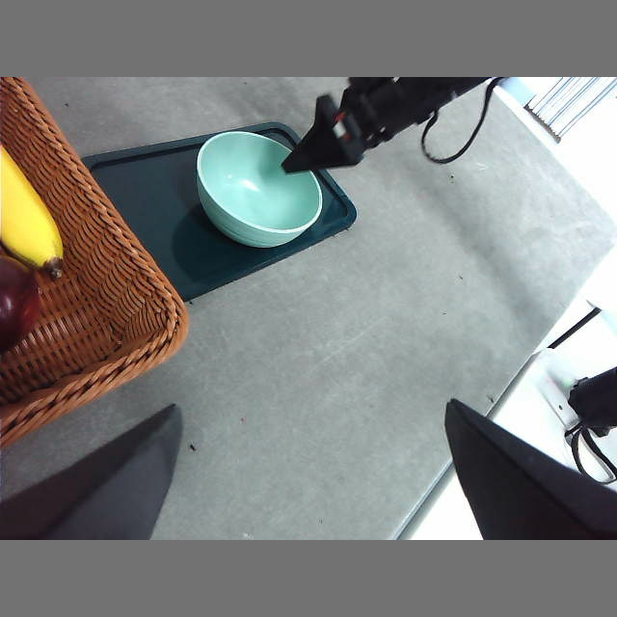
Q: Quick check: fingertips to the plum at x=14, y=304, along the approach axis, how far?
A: Roughly 14.5 cm ahead of the tips.
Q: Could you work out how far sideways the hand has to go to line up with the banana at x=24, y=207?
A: 20.0 cm to the left, approximately.
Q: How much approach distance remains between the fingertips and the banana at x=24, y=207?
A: 20.1 cm ahead.
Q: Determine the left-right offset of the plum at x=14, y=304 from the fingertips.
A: About 18.3 cm to the left.
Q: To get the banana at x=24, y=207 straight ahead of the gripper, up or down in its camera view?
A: Shift up, then it points at the banana at x=24, y=207.
